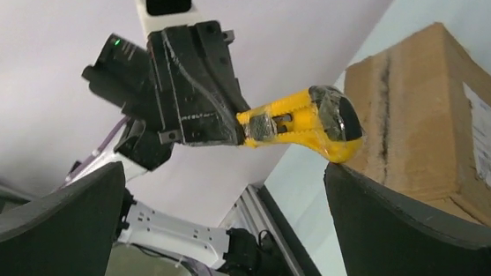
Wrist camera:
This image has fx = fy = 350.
Does the box at (x=430, y=108) have to shift right to be in line with the gripper, which stays put? Answer: No
Lateral avoidance of the white label at (x=487, y=145): which direction should the gripper move? Answer: left
Would a 25 cm advance of the gripper push its fingertips past the spot where they're even with the box at (x=430, y=108)? Answer: Yes
If we drive the gripper forward 30 cm, do the fingertips stop short of the point where they'd be even with the white label at (x=487, y=145)? Answer: No
